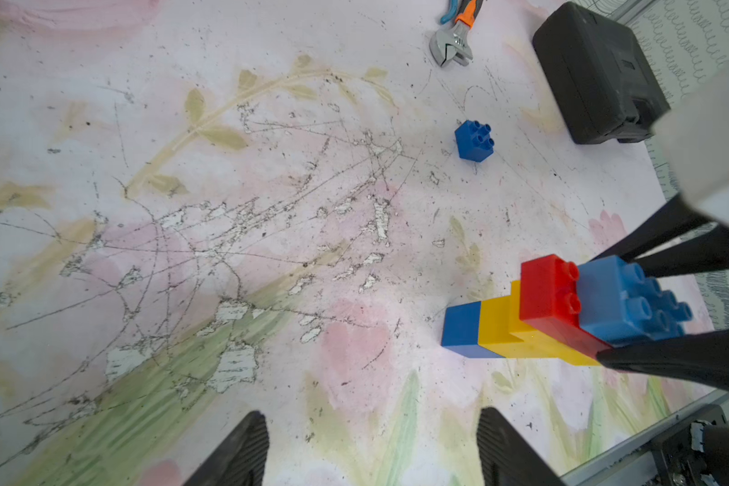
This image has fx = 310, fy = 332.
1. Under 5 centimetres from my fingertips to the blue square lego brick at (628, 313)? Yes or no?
no
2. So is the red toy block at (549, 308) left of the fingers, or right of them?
The red toy block at (549, 308)? right.
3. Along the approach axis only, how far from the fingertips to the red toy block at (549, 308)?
5.7 centimetres or so.
